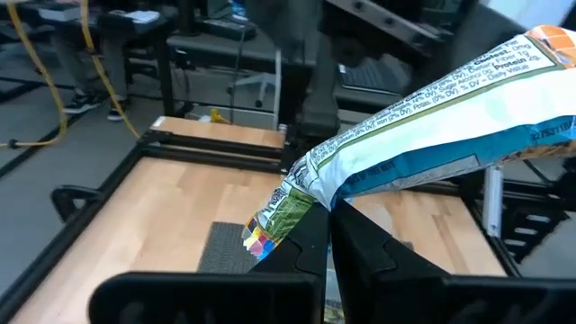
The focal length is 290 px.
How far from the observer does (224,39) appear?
0.905 meters

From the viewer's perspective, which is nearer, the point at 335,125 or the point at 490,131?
the point at 490,131

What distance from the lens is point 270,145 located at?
0.704 m

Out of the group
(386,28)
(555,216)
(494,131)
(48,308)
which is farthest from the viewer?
(555,216)

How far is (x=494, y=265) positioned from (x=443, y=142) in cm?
55.8

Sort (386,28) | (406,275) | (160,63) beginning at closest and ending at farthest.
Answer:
(406,275)
(386,28)
(160,63)

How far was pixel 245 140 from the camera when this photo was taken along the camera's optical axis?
2.340 feet

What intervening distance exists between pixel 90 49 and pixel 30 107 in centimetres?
120.3

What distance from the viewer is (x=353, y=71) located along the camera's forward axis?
3.304 feet

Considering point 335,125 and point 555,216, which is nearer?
point 335,125

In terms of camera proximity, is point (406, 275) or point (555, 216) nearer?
point (406, 275)

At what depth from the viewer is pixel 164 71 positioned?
2001 millimetres

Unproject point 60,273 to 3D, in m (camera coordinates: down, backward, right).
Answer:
(0.151, -0.404, -0.322)

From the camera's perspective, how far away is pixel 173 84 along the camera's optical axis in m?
2.111

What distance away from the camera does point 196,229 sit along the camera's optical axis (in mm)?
496

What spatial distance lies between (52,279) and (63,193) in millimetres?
150

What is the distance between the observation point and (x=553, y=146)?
83 millimetres

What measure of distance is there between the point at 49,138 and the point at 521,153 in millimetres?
2551

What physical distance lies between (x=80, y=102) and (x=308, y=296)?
9.129 ft

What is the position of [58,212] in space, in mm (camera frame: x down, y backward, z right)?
(82, -498, -400)

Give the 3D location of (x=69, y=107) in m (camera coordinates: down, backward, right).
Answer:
(-0.445, -2.228, -1.705)

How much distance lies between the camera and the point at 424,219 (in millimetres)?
585

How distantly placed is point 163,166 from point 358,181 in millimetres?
596
